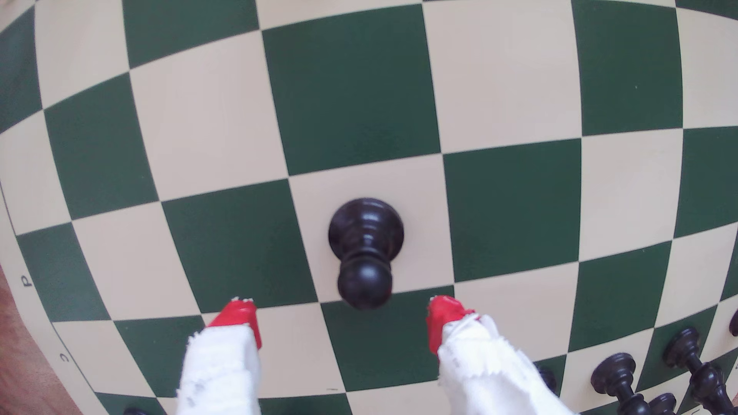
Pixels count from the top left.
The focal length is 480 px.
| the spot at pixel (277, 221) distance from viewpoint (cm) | 11.9 |
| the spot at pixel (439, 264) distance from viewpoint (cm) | 12.6 |
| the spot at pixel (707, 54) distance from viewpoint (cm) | 10.1 |
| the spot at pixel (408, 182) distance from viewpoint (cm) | 11.6 |
